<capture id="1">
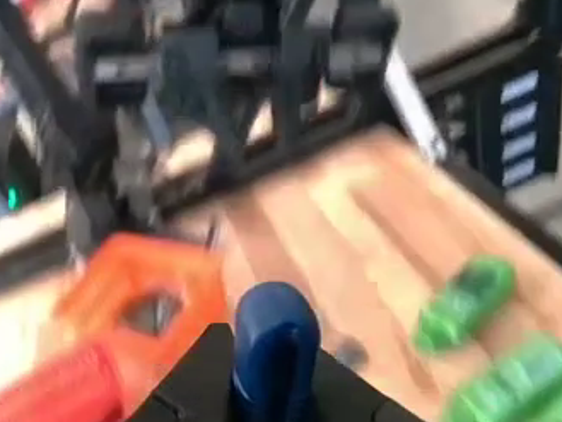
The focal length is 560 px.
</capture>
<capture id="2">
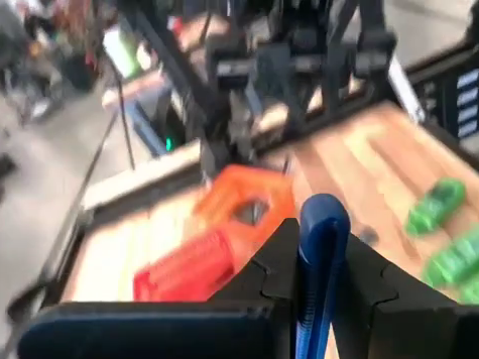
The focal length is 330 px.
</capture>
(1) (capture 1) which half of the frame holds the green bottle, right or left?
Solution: Right
